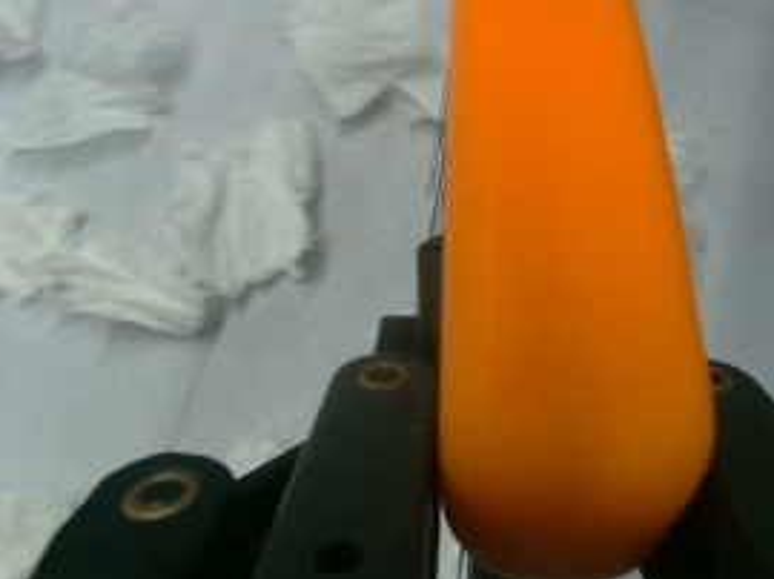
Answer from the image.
Query: If air were blown at the white paper at (245, 182) from the outside inward toward the photo's middle, which way would the white paper at (245, 182) be pushed, right or left?
Result: right
Query: Suppose the image is mirrored so that its top and bottom trade places. Is the orange handle then on the right or left side?
Result: right
